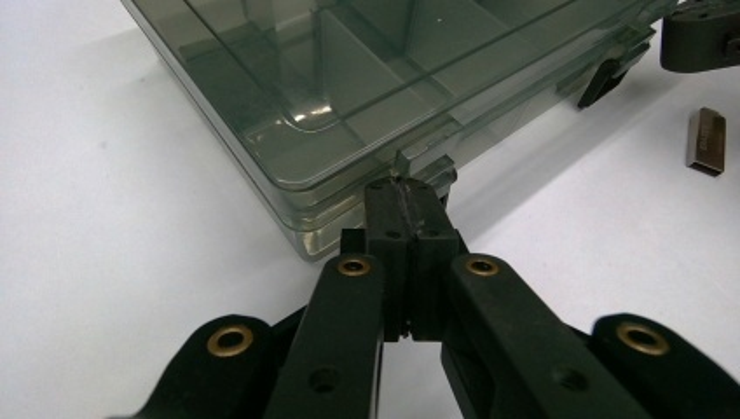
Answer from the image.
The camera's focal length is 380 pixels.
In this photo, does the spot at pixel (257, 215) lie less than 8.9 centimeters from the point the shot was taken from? No
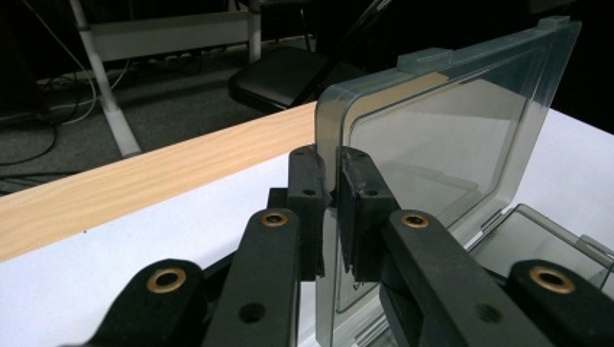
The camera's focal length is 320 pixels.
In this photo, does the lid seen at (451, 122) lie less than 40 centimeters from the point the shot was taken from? Yes
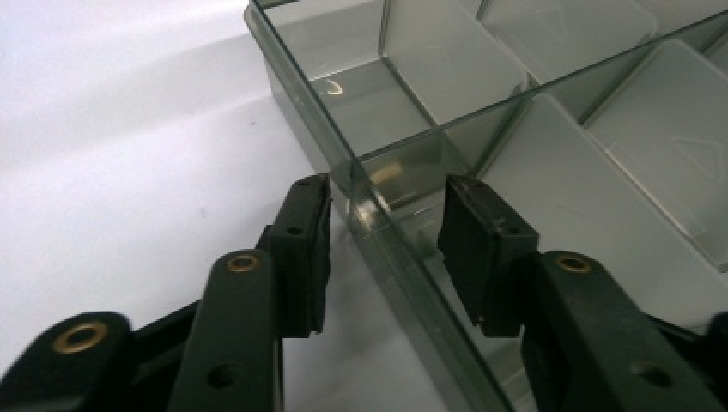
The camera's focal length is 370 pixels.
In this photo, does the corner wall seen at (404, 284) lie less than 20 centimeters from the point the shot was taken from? Yes
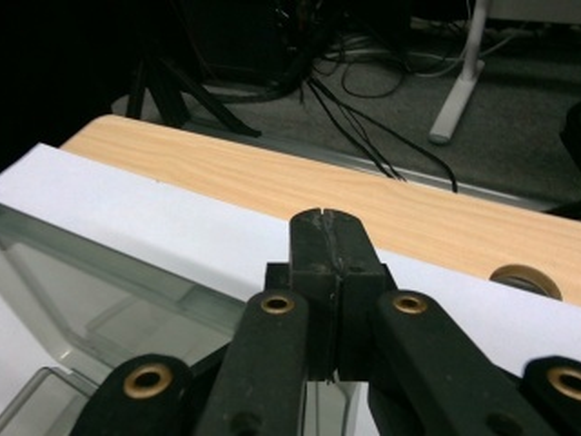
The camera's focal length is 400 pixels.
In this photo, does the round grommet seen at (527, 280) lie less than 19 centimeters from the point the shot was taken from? No
